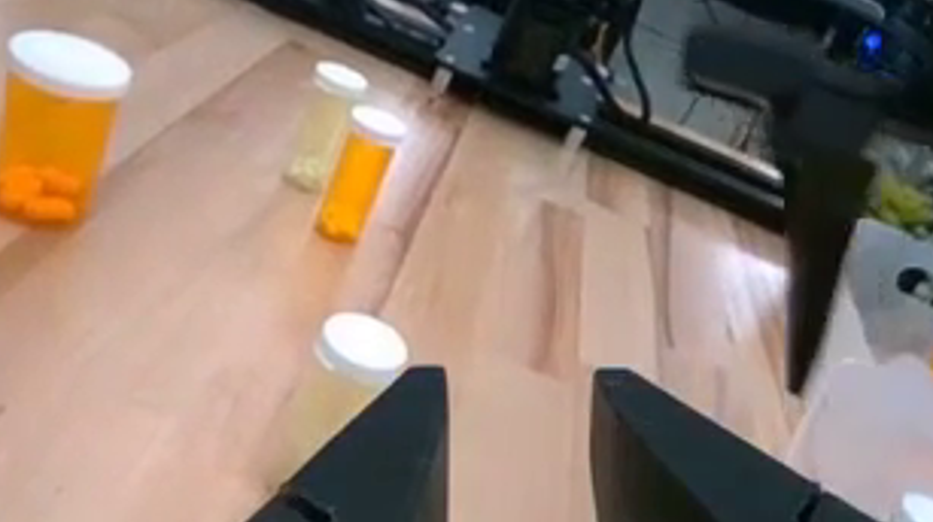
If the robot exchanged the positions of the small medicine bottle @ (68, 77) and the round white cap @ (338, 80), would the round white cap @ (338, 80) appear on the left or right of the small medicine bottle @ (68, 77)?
left

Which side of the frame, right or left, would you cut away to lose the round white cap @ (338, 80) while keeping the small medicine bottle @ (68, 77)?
right

